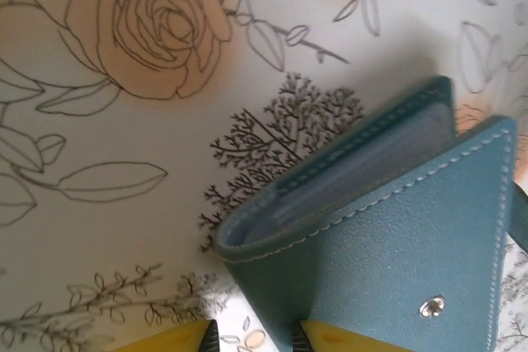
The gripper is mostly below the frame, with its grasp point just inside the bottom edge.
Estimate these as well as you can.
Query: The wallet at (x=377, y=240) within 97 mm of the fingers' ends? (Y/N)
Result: Y
